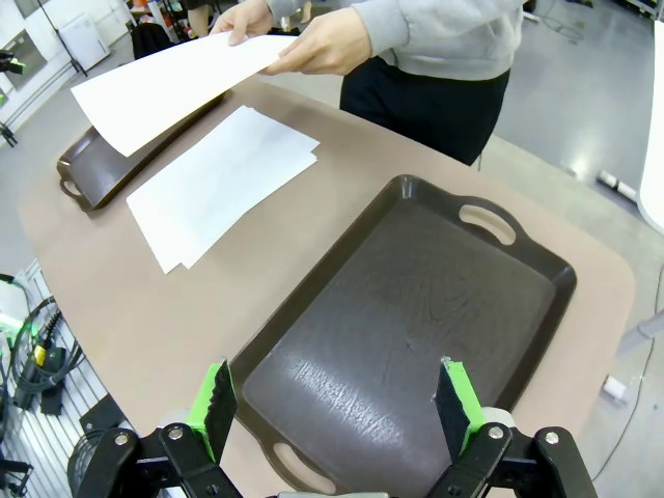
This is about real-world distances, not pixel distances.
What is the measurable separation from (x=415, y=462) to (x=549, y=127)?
2.040 metres

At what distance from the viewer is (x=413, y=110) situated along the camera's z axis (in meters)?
0.694

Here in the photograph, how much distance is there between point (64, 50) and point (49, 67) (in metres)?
0.258

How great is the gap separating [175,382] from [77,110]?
3.453 m

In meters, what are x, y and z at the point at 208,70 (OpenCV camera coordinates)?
(-0.148, -0.222, 0.381)

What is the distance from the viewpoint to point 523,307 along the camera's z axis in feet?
1.395

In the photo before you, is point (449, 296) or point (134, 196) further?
point (134, 196)

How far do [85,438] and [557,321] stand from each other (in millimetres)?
806

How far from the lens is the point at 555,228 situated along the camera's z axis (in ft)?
1.546

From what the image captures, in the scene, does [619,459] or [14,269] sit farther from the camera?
[14,269]

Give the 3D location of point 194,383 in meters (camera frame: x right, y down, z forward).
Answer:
(-0.181, 0.159, 0.445)

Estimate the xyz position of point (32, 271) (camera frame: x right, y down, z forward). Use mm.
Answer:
(-810, 29, 773)

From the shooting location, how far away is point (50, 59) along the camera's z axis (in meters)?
2.769

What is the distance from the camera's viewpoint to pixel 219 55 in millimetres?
407

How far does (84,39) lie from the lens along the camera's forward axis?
2.796m

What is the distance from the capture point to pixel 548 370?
0.387 meters

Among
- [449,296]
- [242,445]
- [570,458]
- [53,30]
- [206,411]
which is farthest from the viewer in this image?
[53,30]

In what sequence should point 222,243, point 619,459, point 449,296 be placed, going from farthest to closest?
point 619,459
point 222,243
point 449,296

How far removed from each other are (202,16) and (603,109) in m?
2.693

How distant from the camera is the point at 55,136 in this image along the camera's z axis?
8.320 feet

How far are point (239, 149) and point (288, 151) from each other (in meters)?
0.097

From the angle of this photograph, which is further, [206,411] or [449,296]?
[449,296]

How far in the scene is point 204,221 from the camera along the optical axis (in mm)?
566
